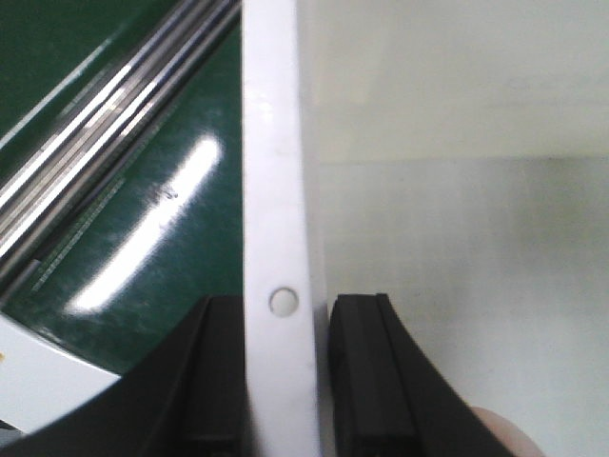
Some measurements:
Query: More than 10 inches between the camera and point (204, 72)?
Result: yes
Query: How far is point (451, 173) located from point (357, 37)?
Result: Around 6.0 inches.
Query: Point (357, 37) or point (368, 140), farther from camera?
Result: That's point (368, 140).
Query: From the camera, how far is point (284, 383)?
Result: 3.4 inches from the camera.
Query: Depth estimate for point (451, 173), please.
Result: The camera is 13.6 inches from point (451, 173).
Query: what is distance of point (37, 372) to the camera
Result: It's 14.7 inches away.
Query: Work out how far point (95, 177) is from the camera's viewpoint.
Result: Its depth is about 17.4 inches.
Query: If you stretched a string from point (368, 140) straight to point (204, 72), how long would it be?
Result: Straight line: 9.9 inches.
